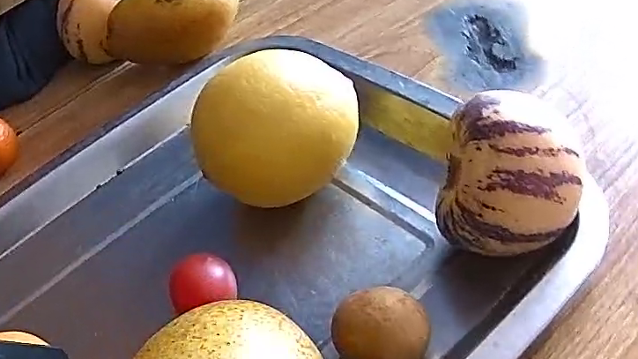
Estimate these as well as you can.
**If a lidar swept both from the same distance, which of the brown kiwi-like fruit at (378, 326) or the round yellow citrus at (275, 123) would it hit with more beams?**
The round yellow citrus

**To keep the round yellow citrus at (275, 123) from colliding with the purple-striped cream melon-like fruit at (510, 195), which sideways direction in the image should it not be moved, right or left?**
Right

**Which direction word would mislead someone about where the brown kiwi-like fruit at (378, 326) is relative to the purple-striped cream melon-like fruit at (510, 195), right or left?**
Right

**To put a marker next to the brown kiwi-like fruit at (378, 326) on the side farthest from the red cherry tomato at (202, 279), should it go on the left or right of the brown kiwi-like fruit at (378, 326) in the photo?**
Right

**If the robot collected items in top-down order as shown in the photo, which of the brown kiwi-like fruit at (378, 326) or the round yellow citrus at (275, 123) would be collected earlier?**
The round yellow citrus

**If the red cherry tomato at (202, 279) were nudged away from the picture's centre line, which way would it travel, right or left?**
Left

